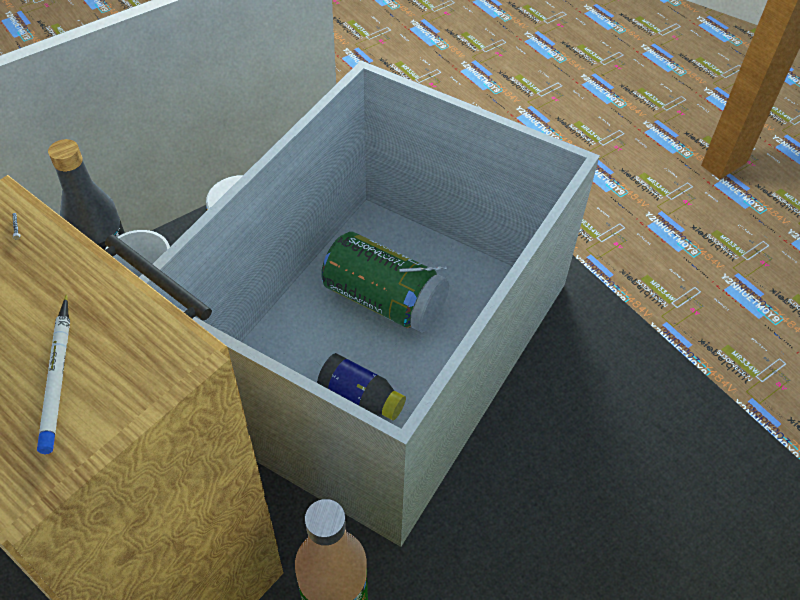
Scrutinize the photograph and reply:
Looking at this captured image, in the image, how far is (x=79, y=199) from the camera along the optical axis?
0.923 meters

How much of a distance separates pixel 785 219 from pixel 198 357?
6.684ft

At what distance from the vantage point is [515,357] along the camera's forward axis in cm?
99.4

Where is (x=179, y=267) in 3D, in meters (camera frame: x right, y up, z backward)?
(-0.214, 0.031, -0.834)

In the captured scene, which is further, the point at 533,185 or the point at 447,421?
the point at 533,185

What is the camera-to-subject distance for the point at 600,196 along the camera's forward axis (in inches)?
89.37

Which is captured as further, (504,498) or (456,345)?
(456,345)

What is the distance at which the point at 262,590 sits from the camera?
83.5 cm

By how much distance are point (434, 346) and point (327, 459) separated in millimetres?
253

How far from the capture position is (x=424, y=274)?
0.991 meters

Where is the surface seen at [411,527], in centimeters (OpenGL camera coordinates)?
(1.2, -23.2, -88.0)

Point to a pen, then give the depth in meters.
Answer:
[54,381], 0.529 meters

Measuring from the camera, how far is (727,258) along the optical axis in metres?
2.147

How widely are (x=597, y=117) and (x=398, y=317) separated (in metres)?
1.660

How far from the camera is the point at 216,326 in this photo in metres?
0.950

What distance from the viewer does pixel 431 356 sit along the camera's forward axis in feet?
3.324

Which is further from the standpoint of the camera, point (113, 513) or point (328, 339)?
point (328, 339)

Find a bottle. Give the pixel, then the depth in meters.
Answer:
[361, 386], 0.938 meters

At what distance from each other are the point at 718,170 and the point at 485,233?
4.753ft
